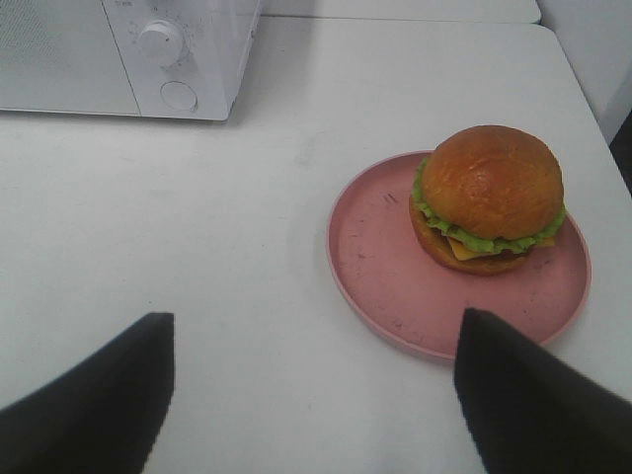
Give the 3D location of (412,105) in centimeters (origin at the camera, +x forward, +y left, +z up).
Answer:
(56.2, -11.0, 12.8)

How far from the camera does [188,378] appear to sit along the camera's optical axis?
360mm

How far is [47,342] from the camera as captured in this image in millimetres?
378

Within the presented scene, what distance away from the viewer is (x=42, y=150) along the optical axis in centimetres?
51.3

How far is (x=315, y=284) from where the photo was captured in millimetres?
410

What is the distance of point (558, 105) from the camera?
1.844 ft

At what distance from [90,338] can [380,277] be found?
23.2 cm

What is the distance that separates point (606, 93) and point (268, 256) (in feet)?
1.32

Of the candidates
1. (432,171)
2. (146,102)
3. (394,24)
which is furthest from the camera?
(394,24)

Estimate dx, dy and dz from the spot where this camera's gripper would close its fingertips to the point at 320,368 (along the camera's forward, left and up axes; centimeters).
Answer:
(24.4, -0.3, -8.1)

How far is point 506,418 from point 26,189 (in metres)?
0.50

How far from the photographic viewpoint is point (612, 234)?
0.44m

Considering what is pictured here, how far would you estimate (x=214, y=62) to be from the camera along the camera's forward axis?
466 mm

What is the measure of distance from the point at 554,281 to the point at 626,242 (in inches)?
3.69

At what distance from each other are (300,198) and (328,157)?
0.208ft

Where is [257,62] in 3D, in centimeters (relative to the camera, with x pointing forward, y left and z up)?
(61.4, 7.3, 19.2)

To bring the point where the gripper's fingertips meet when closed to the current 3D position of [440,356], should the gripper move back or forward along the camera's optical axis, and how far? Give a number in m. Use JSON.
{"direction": "forward", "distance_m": 0.230}

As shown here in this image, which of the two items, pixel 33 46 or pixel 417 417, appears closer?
pixel 417 417

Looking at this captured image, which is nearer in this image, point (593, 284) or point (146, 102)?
point (593, 284)

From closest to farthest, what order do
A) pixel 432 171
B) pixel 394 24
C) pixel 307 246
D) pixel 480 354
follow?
pixel 480 354
pixel 432 171
pixel 307 246
pixel 394 24

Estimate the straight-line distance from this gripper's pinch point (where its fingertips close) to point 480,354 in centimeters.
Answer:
3.8

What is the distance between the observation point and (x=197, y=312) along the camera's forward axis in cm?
39.4

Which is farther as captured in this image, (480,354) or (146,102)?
(146,102)

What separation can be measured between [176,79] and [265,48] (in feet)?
0.61

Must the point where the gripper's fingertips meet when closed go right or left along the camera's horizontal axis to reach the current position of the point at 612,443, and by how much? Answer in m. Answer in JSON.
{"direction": "right", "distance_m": 0.039}

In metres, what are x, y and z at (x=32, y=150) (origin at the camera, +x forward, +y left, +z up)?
(0.513, 0.293, 0.069)

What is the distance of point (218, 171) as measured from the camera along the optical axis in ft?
1.62
